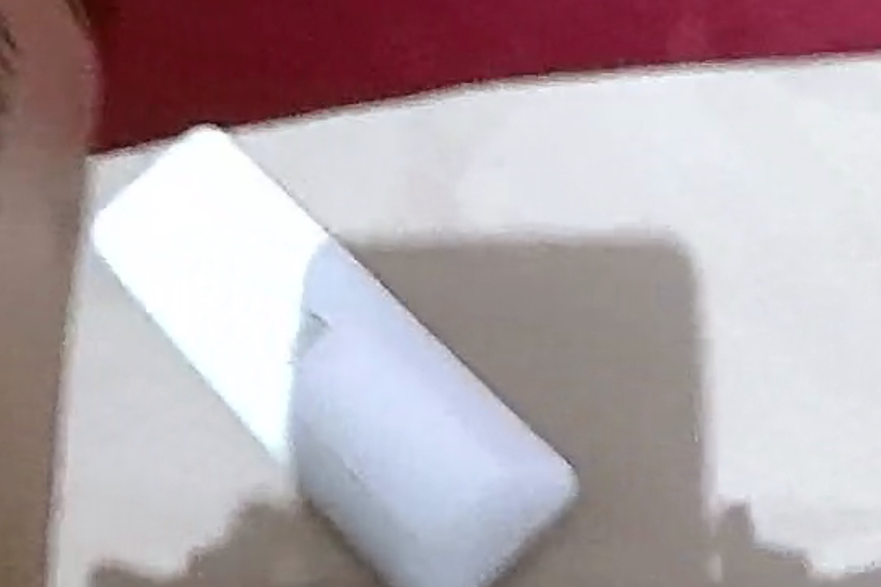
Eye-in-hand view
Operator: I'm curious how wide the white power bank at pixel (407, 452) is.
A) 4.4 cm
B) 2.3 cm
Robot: A
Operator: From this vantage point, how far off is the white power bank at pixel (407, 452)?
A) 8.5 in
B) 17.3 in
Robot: A
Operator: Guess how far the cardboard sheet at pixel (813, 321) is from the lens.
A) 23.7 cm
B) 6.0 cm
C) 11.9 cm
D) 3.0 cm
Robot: A
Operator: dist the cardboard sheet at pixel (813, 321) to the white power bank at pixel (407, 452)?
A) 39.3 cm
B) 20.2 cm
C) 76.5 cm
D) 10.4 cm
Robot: D
